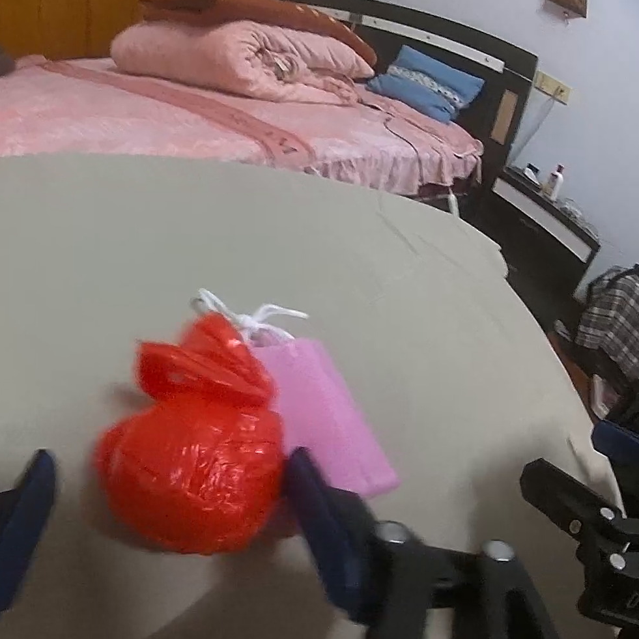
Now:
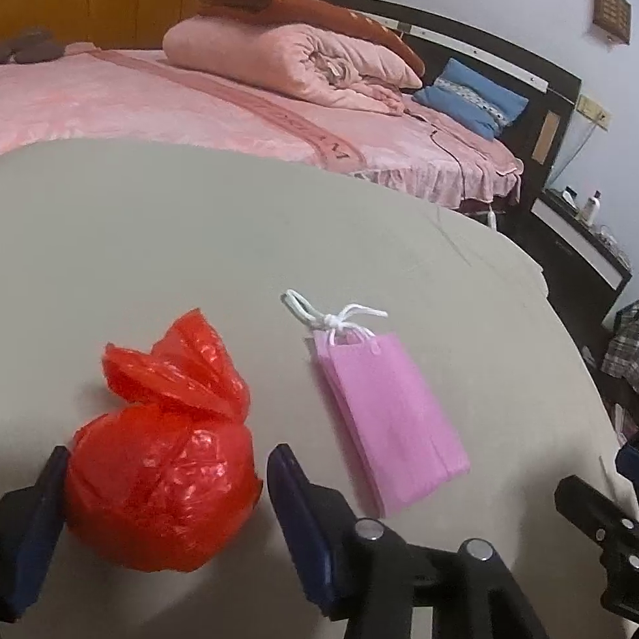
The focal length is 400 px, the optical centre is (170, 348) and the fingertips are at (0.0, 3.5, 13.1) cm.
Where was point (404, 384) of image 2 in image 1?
[325, 389]
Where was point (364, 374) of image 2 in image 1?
[286, 377]
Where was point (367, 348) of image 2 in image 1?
[284, 351]
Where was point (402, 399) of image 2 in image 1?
[324, 406]
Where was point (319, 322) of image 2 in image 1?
[236, 323]
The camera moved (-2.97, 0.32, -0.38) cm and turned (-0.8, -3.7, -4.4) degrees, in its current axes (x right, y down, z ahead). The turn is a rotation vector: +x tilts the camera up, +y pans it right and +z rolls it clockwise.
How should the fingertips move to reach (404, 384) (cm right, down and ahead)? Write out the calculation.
Same point in image 1: (325, 389)
Lens distortion: too large to triangulate
Depth by eye ~ 14.3 cm
Right of the camera ~ 9.6 cm
Down from the camera ~ 1.5 cm
Offset = (right, down, depth) - fingertips = (9.6, 1.5, 14.3) - (0.0, 3.5, 13.1) = (9.6, -2.0, 1.2) cm
Between the fingers? no
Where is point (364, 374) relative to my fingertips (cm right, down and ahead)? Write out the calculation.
Same point in image 1: (286, 377)
Lens distortion: too large to triangulate
Depth by eye ~ 15.1 cm
Right of the camera ~ 8.0 cm
Down from the camera ~ 1.1 cm
Offset = (right, down, depth) - fingertips = (8.0, 1.1, 15.1) - (0.0, 3.5, 13.1) = (8.0, -2.4, 2.0) cm
Between the fingers? no
